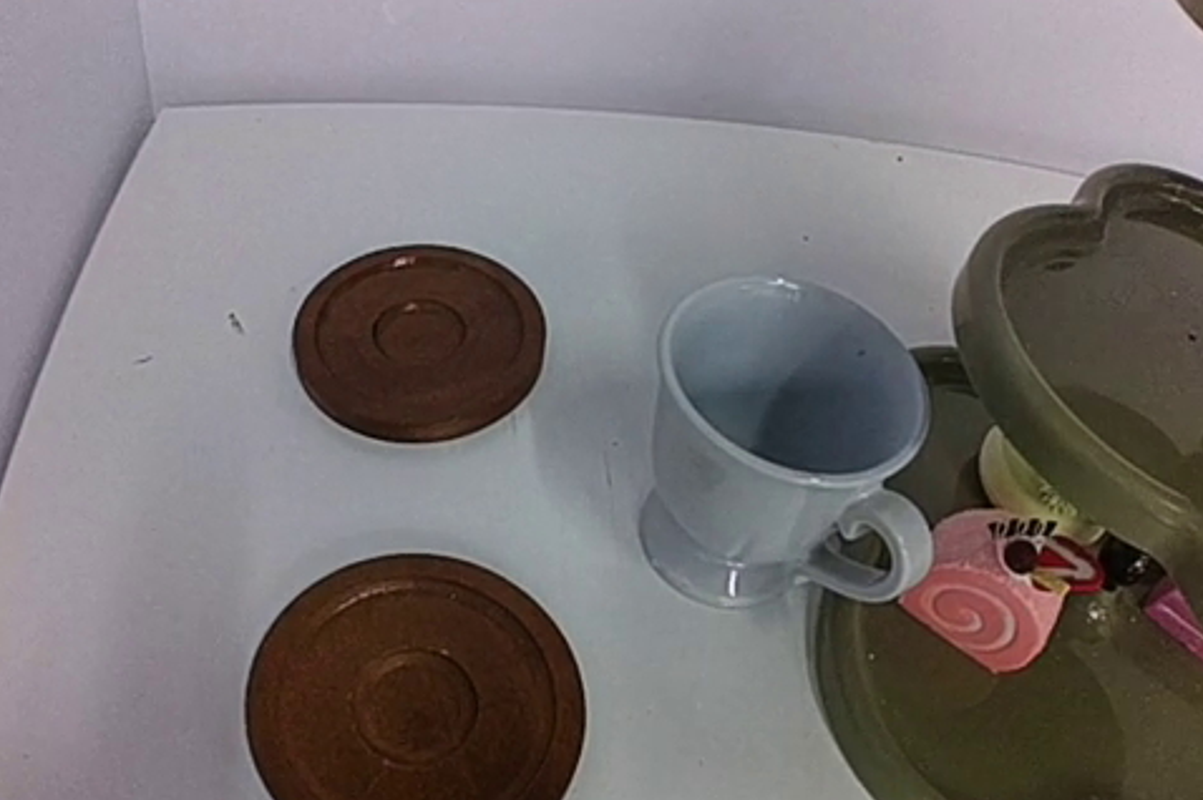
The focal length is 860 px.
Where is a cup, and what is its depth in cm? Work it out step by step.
Position in the image: (794, 406)
Opposite edges: (781, 279), (787, 589)
Size in pixels = sqrt((787 - 781)^2 + (589 - 279)^2) = 310 px
Physical size: about 11.4 cm
Distance = focal length * physical size / size in pixels = 860 * 11.4 / 310 = 31.6 cm
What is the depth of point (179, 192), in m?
0.393
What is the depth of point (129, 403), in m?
0.307
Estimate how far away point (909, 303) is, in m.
0.452
